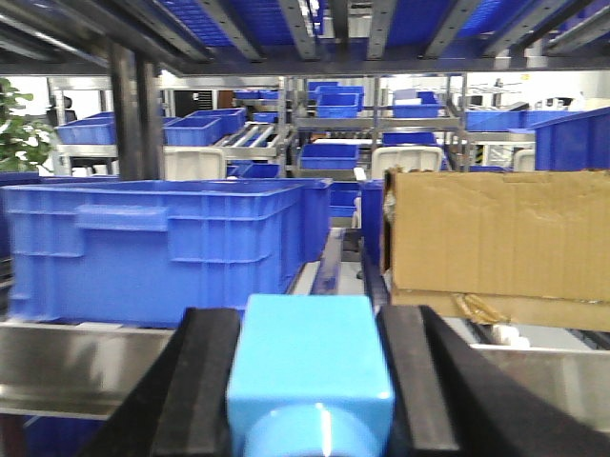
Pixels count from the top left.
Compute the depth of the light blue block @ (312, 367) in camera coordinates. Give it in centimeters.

I'd estimate 8.8 centimeters.

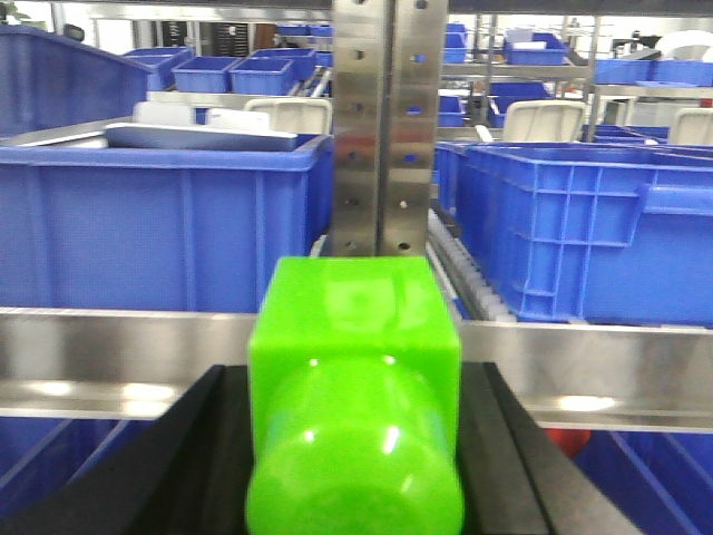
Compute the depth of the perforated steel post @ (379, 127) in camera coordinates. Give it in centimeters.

I'd estimate 57.2 centimeters.

